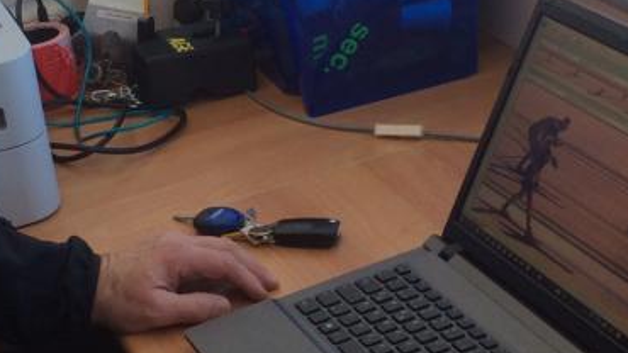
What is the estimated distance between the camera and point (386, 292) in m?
1.10

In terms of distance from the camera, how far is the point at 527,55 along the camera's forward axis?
1086 mm

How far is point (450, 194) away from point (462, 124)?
16 cm

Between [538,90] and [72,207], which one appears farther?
[72,207]

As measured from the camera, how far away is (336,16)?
56.3 inches

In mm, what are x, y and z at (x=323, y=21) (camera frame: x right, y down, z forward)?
(11, -186, 1426)

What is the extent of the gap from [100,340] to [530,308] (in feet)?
2.54

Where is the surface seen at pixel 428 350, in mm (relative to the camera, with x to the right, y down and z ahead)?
(96, 147, 1035)

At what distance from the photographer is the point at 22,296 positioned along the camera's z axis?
1.12m

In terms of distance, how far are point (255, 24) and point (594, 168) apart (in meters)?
0.63

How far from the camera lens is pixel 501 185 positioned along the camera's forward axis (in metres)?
1.11

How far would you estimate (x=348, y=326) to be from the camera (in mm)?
1061

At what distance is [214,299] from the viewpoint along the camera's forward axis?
109 centimetres

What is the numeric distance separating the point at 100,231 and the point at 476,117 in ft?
1.55

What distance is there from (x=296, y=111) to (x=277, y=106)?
27 mm

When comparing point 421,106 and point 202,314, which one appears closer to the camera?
point 202,314

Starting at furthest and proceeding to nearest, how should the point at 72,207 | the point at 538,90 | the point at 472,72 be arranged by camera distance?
1. the point at 472,72
2. the point at 72,207
3. the point at 538,90

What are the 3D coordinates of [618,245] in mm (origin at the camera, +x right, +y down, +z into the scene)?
(245, 55, 1000)

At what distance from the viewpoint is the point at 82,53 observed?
1.53 meters

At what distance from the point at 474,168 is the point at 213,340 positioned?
0.29m

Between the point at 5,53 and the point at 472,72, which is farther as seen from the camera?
the point at 472,72

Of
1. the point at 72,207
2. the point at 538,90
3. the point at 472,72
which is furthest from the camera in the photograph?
the point at 472,72

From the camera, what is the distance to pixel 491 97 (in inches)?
58.2
